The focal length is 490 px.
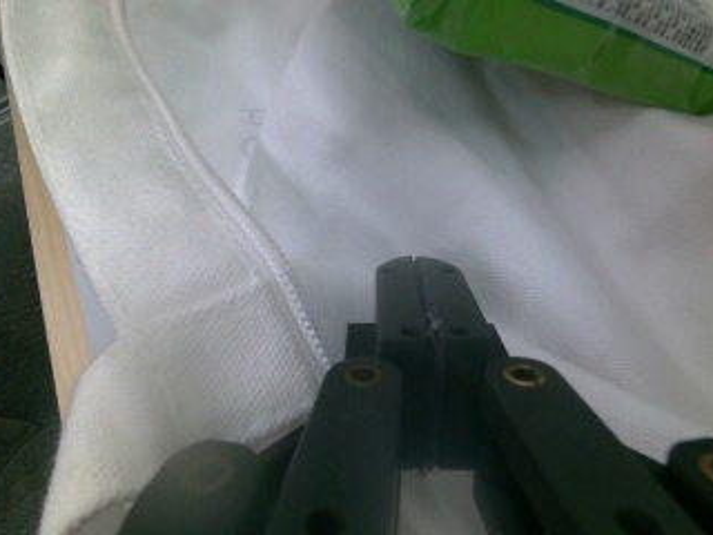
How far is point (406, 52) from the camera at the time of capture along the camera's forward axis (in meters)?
0.157

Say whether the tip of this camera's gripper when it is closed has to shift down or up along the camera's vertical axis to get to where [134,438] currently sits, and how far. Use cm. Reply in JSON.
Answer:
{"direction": "down", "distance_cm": 1.9}

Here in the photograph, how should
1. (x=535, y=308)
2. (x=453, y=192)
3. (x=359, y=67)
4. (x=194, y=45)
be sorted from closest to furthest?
(x=535, y=308) → (x=453, y=192) → (x=359, y=67) → (x=194, y=45)

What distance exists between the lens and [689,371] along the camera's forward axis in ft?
0.306

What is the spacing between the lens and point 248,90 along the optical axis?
7.28 inches

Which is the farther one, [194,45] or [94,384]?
[194,45]

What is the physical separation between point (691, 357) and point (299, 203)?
104mm

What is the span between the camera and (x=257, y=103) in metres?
0.181

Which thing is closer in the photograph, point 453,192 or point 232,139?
point 453,192

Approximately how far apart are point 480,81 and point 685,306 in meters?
0.094

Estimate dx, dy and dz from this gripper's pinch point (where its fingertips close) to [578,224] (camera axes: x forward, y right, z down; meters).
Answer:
(0.008, 0.044, -0.017)

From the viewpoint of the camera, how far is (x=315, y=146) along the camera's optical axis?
0.486 ft

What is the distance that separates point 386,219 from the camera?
131 millimetres

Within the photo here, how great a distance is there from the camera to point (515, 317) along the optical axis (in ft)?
0.353

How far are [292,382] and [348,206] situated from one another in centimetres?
6.5

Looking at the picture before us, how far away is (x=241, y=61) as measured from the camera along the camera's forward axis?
0.191 meters

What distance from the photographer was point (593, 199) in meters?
0.127

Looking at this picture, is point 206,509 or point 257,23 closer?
point 206,509

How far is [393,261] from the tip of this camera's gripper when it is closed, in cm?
0.9

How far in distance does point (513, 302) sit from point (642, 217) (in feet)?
0.170

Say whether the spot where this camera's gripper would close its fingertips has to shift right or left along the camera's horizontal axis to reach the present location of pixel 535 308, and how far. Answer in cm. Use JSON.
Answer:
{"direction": "right", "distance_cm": 2.7}

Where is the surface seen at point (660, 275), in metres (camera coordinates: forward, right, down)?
(0.109, 0.070, 0.002)

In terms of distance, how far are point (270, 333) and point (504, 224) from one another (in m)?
0.064

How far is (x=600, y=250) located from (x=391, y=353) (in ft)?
0.217

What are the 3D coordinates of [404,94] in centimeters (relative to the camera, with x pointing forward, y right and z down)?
(14.5, 1.5, -5.2)

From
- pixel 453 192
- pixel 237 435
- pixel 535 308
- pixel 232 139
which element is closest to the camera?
pixel 237 435

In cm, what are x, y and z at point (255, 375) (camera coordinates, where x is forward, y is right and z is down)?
(8.3, -1.7, 1.8)
